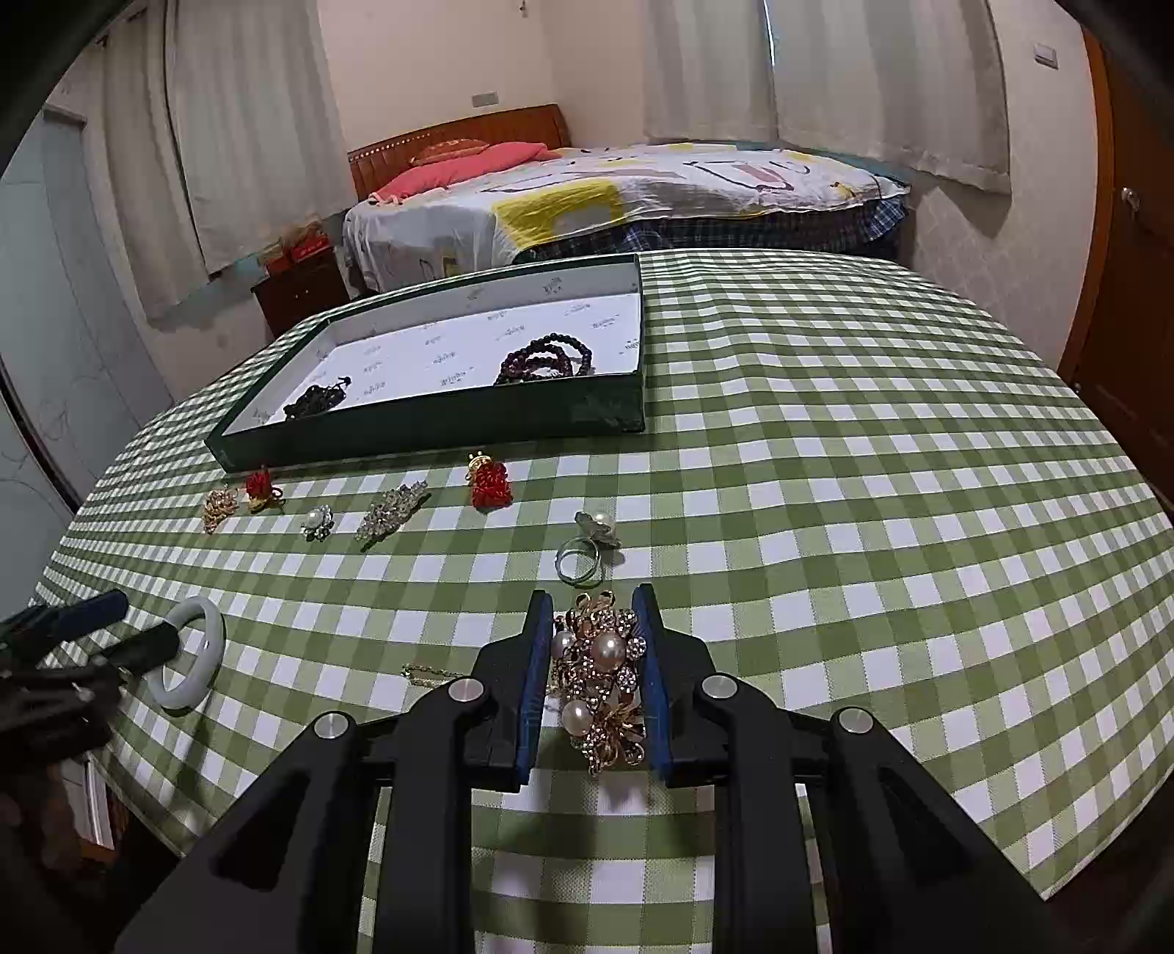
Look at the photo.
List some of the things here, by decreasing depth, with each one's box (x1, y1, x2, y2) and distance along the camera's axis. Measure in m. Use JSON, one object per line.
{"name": "red pillow", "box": [411, 138, 489, 167], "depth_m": 1.732}
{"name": "red pillow", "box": [372, 142, 561, 203], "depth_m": 1.649}
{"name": "bed", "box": [343, 104, 908, 292], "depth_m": 0.595}
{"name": "dark bead bracelet", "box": [284, 376, 351, 420], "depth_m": 0.298}
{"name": "dark bead bracelet", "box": [495, 334, 592, 385], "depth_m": 0.281}
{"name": "green box", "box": [205, 254, 645, 473], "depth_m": 0.243}
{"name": "gold brooch", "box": [203, 487, 238, 534], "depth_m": 0.239}
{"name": "red beaded ornament", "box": [245, 467, 283, 513], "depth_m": 0.230}
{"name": "red beaded ornament", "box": [467, 452, 512, 509], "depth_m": 0.203}
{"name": "silver ring", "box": [555, 536, 601, 586], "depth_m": 0.180}
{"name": "gold chain", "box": [401, 665, 464, 689], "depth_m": 0.145}
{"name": "gold brooch", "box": [548, 591, 646, 776], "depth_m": 0.112}

